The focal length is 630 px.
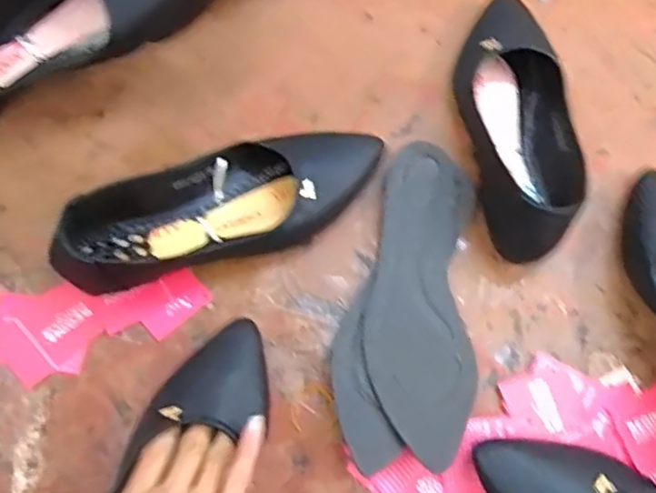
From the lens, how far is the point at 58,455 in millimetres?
439

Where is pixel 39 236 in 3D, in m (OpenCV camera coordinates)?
(-0.232, -0.008, 0.502)

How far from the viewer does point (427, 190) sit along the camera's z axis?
1.699 feet

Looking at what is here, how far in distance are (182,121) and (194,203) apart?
97 millimetres

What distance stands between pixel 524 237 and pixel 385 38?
0.776 ft

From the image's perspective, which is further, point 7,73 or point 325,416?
point 7,73

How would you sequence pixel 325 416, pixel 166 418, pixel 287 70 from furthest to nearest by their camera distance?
pixel 287 70, pixel 325 416, pixel 166 418

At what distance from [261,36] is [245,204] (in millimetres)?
177

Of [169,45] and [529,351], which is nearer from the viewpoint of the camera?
[529,351]

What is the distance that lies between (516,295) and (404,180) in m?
0.129

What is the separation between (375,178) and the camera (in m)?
0.517

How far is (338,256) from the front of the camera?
50.3cm

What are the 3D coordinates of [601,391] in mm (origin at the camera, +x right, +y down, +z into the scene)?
(207, 110, 474)

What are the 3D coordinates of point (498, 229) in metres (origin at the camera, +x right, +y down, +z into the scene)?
(0.139, -0.014, 0.510)

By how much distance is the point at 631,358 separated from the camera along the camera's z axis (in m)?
0.486

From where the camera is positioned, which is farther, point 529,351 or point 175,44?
point 175,44

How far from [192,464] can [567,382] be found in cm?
28.1

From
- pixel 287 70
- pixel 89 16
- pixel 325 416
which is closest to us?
pixel 325 416

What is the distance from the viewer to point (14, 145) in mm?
530

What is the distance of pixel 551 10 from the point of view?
0.595 m

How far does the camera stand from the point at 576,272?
0.508 metres

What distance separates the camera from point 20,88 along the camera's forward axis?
532 mm

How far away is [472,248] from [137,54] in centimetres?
34.5
